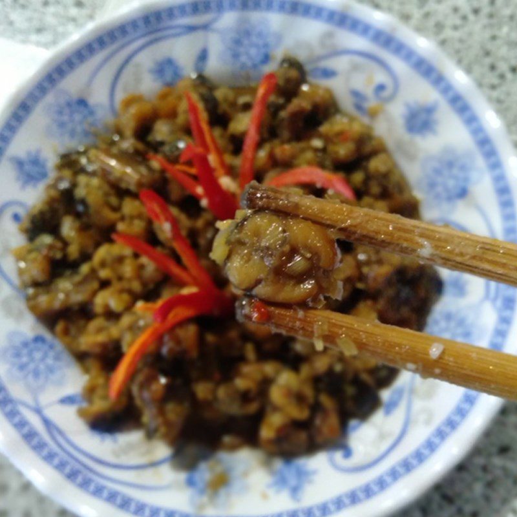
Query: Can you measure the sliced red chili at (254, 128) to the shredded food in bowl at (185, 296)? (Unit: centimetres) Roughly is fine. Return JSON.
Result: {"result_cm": 6}
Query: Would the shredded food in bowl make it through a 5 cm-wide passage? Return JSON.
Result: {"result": false}
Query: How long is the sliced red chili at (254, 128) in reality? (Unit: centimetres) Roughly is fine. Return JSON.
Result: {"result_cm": 4}
